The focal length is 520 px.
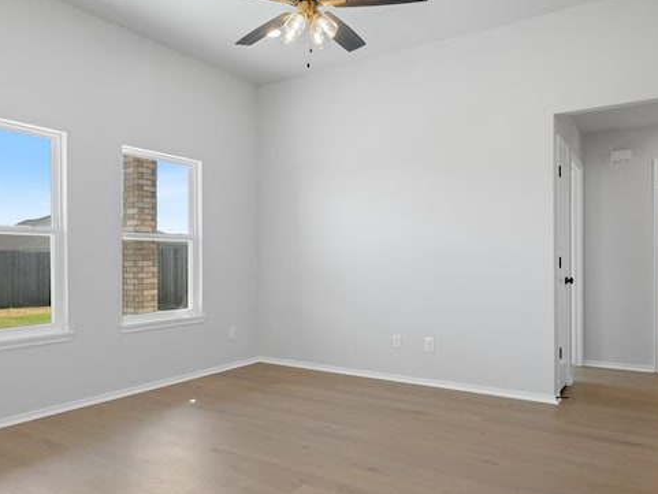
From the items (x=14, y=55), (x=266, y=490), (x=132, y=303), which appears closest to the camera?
(x=266, y=490)

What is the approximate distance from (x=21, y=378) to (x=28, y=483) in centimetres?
118

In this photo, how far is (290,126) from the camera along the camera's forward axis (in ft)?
18.1

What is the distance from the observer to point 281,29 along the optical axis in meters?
3.07

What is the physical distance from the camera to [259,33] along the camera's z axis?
310cm

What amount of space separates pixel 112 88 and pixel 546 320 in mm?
3951

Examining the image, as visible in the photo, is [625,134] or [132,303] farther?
[625,134]

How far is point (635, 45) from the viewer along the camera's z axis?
3.86 metres

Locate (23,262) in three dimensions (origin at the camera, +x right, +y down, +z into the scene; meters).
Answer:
(-2.21, 0.11, 3.63)

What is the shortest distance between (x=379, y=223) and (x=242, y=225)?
152 centimetres

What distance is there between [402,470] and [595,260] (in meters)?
3.99

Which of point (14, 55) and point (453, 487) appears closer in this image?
point (453, 487)

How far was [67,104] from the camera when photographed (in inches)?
149

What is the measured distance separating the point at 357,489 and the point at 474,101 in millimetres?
3322

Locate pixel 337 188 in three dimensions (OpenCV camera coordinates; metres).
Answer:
(0.08, -0.59, 5.23)

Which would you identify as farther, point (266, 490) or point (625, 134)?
point (625, 134)

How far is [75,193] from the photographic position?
151 inches

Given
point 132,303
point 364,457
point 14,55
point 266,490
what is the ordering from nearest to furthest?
point 266,490, point 364,457, point 14,55, point 132,303

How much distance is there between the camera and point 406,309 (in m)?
4.79

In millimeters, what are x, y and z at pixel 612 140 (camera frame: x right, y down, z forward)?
(3026, -1142, 5711)

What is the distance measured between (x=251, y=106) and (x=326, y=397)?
3.24 m

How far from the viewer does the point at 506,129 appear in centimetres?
435

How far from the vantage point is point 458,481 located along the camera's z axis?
2616 mm
